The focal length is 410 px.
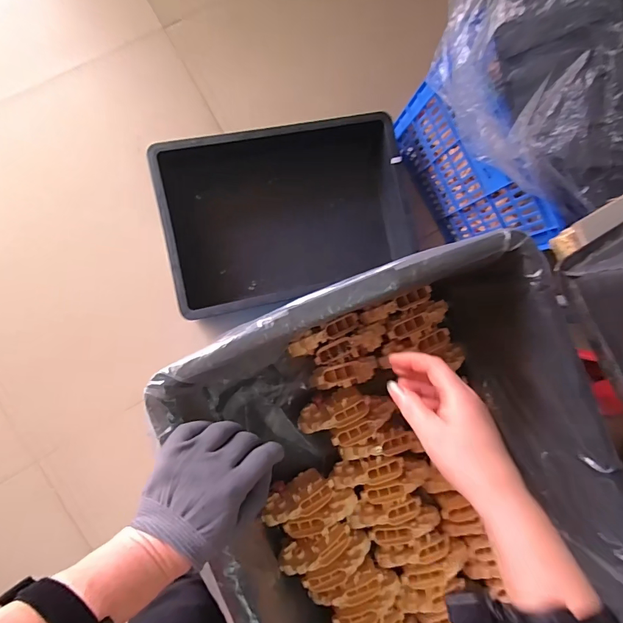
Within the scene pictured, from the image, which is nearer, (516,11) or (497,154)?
(516,11)

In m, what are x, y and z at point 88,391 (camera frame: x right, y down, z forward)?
(-0.576, 0.205, 1.058)

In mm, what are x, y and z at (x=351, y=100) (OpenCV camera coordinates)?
(124, -655, 1270)

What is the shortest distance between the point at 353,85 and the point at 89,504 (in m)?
1.38

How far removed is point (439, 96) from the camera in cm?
86.6

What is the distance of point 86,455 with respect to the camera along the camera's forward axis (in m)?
1.03

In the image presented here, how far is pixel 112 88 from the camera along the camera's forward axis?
106.8 cm

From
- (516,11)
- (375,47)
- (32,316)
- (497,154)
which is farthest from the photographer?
(375,47)

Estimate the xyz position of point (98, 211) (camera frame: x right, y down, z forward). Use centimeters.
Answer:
(-57.3, -26.8, 110.2)

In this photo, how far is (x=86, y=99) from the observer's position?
1.08m

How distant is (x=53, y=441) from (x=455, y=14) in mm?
1251

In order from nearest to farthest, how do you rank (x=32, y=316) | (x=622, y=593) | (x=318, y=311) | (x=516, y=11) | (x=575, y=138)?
1. (x=318, y=311)
2. (x=622, y=593)
3. (x=516, y=11)
4. (x=575, y=138)
5. (x=32, y=316)

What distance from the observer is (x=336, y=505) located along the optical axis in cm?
55.7

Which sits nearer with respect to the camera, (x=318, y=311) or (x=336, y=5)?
(x=318, y=311)

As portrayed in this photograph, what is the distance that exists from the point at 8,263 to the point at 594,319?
1213 millimetres

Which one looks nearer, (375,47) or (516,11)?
(516,11)

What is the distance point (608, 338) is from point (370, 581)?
17.57 inches

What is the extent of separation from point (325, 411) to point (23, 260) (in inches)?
36.41

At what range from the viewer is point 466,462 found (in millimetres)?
314

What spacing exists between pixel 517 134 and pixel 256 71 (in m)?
0.74

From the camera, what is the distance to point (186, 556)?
330mm

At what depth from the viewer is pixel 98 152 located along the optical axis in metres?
1.08

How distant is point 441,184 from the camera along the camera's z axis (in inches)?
40.94
